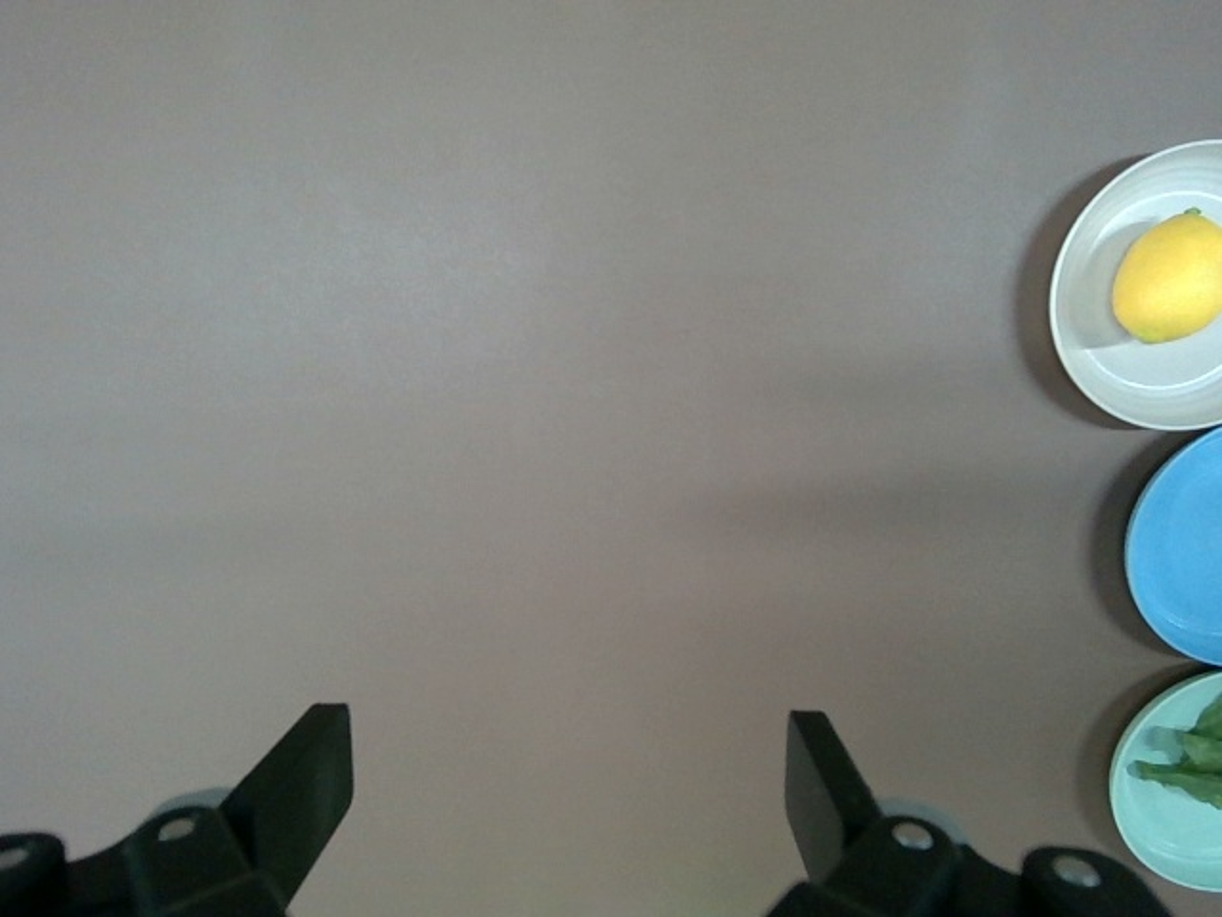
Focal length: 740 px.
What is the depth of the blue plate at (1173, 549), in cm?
57.9
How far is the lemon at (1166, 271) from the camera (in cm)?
48.3
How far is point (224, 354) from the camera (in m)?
0.56
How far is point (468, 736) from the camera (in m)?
0.61
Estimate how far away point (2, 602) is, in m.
0.60
